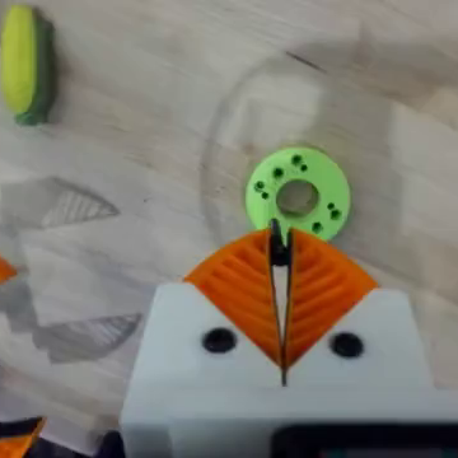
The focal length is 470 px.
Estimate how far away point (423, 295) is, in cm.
43.5
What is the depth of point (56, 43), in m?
0.386
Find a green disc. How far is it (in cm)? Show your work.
Location: (300, 163)
Edges: (246, 191), (349, 194)
Apparent size = √((349 - 246)² + (194 - 191)²) = 103 px
Actual size ≈ 8.7 cm
Distance = focal length × actual size / apparent size = 470 × 8.7 / 103 = 39.7 cm
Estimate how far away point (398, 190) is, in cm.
41.1
